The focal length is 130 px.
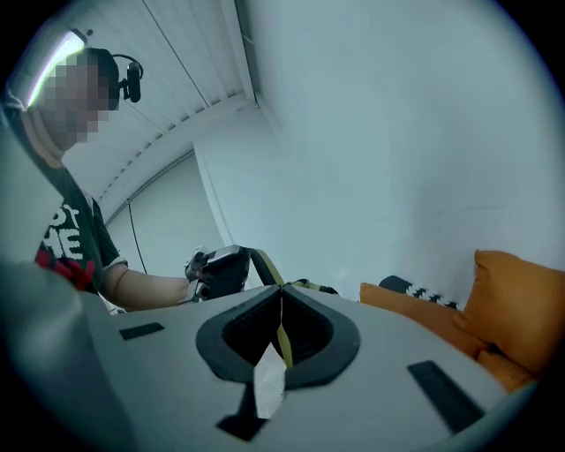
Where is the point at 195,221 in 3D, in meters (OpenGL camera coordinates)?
(-1.043, 0.028, -1.389)

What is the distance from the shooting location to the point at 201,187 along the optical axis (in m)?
1.389

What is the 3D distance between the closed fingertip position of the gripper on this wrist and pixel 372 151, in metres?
0.492

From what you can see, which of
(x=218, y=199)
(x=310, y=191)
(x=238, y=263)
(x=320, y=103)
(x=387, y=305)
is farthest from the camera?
(x=218, y=199)

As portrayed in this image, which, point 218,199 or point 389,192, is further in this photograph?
point 218,199

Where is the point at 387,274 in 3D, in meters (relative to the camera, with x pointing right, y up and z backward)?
(0.465, -0.232, -0.491)

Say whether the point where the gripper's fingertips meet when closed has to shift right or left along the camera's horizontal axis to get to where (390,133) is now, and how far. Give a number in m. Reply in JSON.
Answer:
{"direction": "right", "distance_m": 0.296}

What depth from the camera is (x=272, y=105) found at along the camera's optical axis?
41.56 inches

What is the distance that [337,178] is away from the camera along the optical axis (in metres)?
0.654

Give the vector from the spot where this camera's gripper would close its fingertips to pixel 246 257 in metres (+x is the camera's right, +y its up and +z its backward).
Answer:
(-0.064, -0.010, -0.132)

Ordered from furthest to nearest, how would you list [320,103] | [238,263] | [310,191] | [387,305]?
[310,191]
[320,103]
[387,305]
[238,263]

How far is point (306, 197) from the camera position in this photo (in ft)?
3.927

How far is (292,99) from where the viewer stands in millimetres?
679

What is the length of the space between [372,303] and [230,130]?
184.1 centimetres

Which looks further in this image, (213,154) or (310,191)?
(213,154)

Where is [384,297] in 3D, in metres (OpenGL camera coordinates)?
(0.330, -0.247, -0.347)

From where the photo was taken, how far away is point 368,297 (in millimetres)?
405

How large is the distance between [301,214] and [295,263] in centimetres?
47.2

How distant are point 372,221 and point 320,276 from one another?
92.1 cm

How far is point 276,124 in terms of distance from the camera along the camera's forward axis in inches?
45.61

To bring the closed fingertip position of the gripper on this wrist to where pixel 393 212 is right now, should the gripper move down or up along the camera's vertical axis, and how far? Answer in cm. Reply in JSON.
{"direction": "up", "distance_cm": 9.1}

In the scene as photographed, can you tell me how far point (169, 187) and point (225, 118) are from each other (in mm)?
1120

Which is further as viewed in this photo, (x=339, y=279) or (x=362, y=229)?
(x=339, y=279)

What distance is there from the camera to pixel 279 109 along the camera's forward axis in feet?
3.109

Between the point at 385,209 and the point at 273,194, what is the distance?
99.5 cm

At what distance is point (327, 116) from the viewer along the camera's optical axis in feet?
1.589

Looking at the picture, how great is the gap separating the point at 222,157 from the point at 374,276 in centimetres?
164.6
